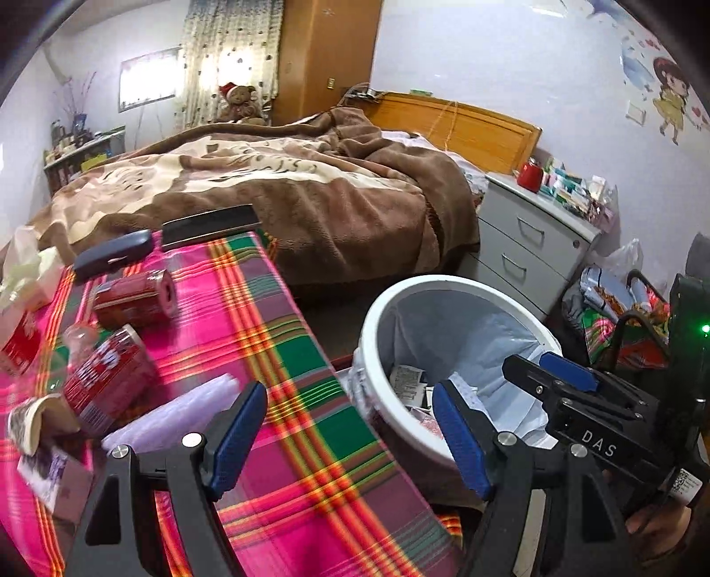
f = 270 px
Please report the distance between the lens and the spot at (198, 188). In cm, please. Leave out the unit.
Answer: 55.6
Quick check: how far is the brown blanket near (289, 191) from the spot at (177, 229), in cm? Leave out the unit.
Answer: 32.6
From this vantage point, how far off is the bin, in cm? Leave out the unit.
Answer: 22.5
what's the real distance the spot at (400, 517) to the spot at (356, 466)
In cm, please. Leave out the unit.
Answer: 4.7
